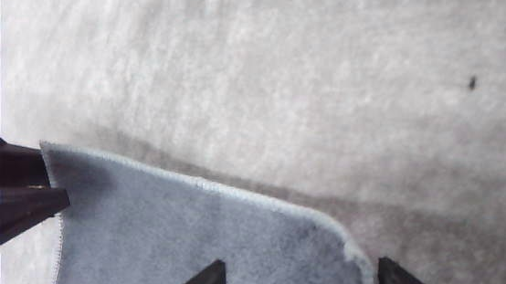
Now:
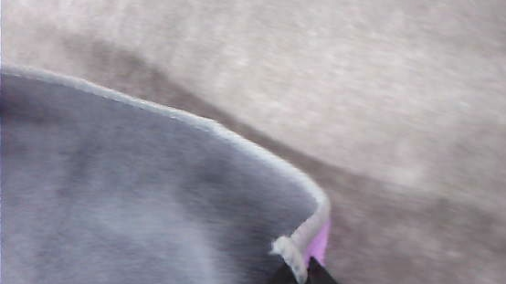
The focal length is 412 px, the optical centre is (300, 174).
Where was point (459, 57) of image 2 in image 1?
[403, 98]
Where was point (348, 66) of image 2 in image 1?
[308, 121]
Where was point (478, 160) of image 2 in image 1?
[433, 202]
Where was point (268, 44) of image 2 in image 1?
[243, 111]
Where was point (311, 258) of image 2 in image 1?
on the gripper
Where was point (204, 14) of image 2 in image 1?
[193, 92]
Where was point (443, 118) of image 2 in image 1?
[396, 162]
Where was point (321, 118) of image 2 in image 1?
[291, 176]
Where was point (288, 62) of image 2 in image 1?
[260, 126]
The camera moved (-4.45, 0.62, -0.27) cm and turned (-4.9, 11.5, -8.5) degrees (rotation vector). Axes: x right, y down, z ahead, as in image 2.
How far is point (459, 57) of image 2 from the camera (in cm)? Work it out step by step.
In image 1: (403, 98)
Lens distortion: small
Corrected for the turn = (403, 98) rotated by (4.9, -11.5, 8.5) degrees = (332, 74)
Parallax in x = 332 - 459 = -127 px
Pixels from centre = 332 - 300 = 32 px
Depth = (focal length × move right - pixels from centre × move ahead) / parallax = (412 × (-4.45) - 32 × (-0.27)) / (-127) = (-1833.4 - (-8.64)) / (-127) = -1824.76 / (-127) = 14.4 cm
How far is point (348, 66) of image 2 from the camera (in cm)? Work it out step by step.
In image 1: (308, 121)
Lens distortion: small
Corrected for the turn = (308, 121) rotated by (4.9, -11.5, 8.5) degrees = (235, 79)
Parallax in x = 235 - 348 = -113 px
Pixels from centre = 235 - 300 = -65 px
Depth = (focal length × move right - pixels from centre × move ahead) / parallax = (412 × (-4.45) - (-65) × (-0.27)) / (-113) = (-1833.4 - 17.55) / (-113) = -1850.95 / (-113) = 16.4 cm
